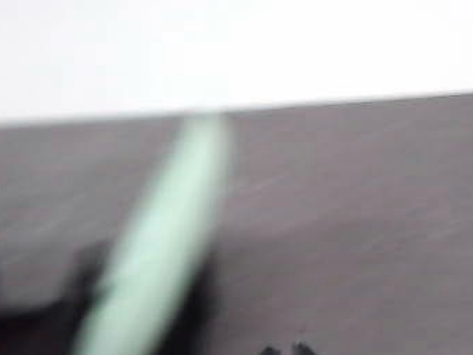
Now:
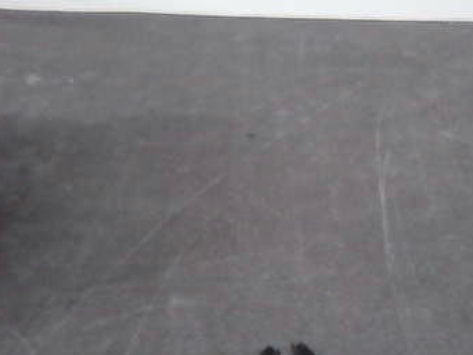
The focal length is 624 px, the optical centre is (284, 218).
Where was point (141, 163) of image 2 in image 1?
[323, 272]
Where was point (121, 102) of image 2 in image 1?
[300, 208]
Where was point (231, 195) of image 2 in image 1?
[397, 303]
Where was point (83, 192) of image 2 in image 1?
[282, 303]
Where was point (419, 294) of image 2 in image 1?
out of view
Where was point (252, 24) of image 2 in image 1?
[404, 106]
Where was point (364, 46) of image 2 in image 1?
out of view
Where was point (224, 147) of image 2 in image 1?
[388, 252]
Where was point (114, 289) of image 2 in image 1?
out of view
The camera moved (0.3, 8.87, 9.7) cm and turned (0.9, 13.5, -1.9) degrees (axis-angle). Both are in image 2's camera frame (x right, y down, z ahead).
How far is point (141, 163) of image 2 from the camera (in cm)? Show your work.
Same point in image 1: (323, 272)
Lens distortion: small
With the camera's turn undone = (323, 272) rotated by (-0.9, -13.5, 1.9) degrees = (173, 282)
Disparity in y = 282 - 163 = 119 px
Pixels from centre = 282 - 218 = 64 px
Depth = (focal length × move down - pixels from centre × move ahead) / disparity = (624 × 8.87 - 64 × 9.7) / 119 = (5534.88 - 620.8) / 119 = 4914.08 / 119 = 41.3 cm
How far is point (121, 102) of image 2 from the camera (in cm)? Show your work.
Same point in image 1: (300, 208)
Lens distortion: small
With the camera's turn undone = (300, 208) rotated by (-0.9, -13.5, 1.9) degrees = (151, 216)
Disparity in y = 216 - 102 = 114 px
Pixels from centre = 216 - 218 = -2 px
Depth = (focal length × move down - pixels from centre × move ahead) / disparity = (624 × 8.87 - (-2) × 9.7) / 114 = (5534.88 - (-19.4)) / 114 = 5554.28 / 114 = 48.7 cm
